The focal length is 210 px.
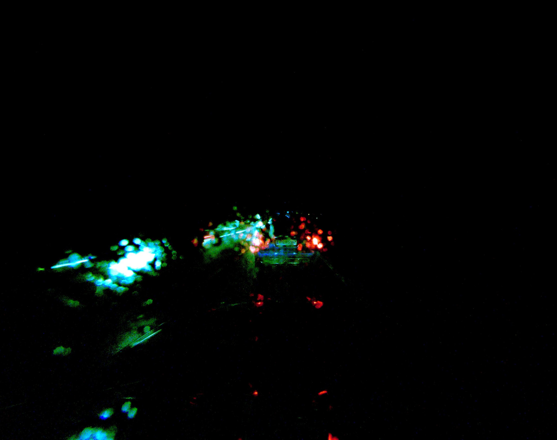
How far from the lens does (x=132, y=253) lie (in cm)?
507

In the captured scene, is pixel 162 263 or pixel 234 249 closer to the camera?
pixel 162 263

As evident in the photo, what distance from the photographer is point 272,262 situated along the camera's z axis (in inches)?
214

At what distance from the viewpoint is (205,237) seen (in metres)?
7.81

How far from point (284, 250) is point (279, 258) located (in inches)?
10.2

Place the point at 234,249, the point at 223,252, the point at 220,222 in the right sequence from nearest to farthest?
the point at 223,252, the point at 234,249, the point at 220,222

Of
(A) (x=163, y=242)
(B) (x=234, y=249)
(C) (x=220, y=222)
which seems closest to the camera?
(A) (x=163, y=242)

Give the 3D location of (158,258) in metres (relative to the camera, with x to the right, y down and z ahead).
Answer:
(-3.15, 1.00, 5.30)

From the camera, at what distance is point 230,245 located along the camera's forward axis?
39.9 feet

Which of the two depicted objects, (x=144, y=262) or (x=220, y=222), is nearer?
(x=144, y=262)

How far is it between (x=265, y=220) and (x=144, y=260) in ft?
10.2

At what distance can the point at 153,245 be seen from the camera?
17.6ft

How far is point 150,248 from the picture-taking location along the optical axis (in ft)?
17.1

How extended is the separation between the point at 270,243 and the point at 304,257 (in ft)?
3.11

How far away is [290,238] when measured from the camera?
5405 mm

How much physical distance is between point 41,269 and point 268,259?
6003mm

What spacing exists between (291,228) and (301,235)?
0.31 metres

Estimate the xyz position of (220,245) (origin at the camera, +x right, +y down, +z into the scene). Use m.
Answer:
(-3.11, 1.35, 10.48)

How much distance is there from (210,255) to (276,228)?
161 inches

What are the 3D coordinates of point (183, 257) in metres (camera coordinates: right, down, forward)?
(-2.81, 1.09, 5.94)

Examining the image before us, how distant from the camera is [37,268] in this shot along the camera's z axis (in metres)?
5.63

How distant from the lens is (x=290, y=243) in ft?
17.8

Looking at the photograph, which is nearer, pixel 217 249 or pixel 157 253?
pixel 157 253
